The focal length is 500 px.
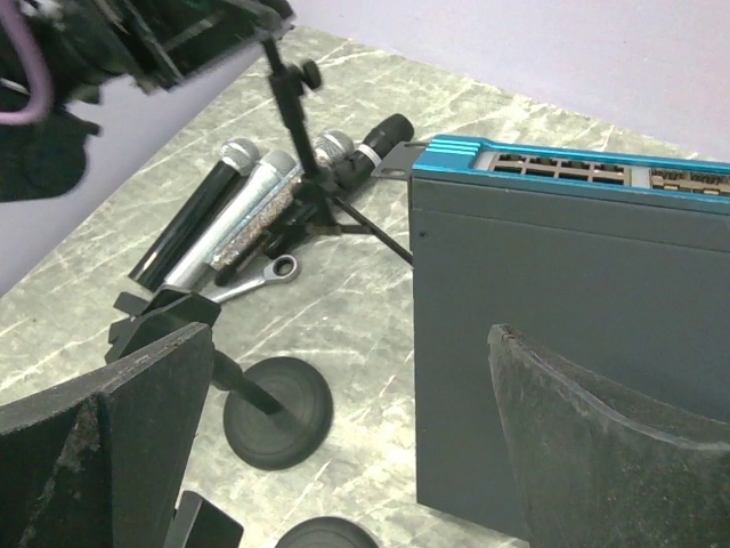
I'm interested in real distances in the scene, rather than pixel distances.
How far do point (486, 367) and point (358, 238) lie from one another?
0.323 meters

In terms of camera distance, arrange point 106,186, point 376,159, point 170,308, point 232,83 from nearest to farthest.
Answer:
point 170,308
point 376,159
point 106,186
point 232,83

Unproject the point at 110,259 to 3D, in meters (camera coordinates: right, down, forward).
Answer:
(-0.337, -0.019, 0.652)

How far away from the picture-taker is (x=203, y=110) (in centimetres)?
80.4

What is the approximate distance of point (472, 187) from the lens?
21.7 centimetres

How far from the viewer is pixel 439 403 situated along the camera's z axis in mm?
312

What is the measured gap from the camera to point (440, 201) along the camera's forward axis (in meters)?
0.228

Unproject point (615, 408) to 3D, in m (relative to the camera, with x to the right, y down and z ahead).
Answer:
(0.042, 0.022, 0.081)

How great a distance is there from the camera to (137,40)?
316 mm

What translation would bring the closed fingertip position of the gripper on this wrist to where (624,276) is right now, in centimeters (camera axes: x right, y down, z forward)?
(11.7, -1.7, 6.2)

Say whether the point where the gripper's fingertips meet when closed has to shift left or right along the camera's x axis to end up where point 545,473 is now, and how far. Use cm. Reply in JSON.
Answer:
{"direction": "right", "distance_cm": 4.2}

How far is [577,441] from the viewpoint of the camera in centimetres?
8.4

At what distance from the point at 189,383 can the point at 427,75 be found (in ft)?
2.133

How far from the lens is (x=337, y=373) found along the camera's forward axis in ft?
1.640

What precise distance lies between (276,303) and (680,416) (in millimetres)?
503

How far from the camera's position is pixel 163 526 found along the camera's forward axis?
11.5 cm

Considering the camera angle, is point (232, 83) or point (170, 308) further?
point (232, 83)

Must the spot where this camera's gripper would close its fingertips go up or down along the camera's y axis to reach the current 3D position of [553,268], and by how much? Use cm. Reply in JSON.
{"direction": "up", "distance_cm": 2.0}

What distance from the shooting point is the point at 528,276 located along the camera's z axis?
23.1 centimetres

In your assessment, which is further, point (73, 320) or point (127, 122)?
point (127, 122)

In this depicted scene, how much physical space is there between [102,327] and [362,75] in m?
0.489

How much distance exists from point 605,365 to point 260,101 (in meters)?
0.651

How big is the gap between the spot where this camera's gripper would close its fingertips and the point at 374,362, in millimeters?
355

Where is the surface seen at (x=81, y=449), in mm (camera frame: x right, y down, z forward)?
(-47, 29, 82)

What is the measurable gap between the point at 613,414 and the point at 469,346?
7.77 inches

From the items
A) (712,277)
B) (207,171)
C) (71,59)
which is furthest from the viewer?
(207,171)

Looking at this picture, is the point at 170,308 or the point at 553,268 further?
the point at 170,308
